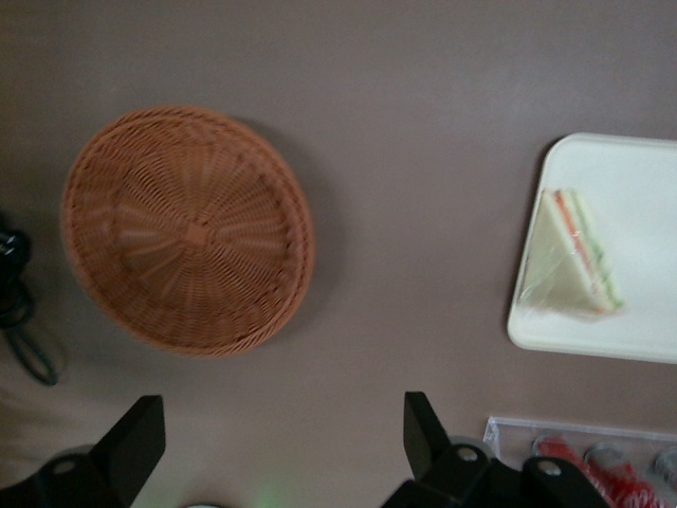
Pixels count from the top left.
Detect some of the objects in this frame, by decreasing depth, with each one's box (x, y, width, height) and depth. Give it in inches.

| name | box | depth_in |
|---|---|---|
| red soda can | [585, 443, 81, 65] | 20.1 |
| brown wicker basket | [62, 106, 253, 250] | 19.7 |
| wrapped sandwich | [519, 188, 104, 128] | 19.7 |
| white tray | [508, 133, 169, 230] | 18.4 |

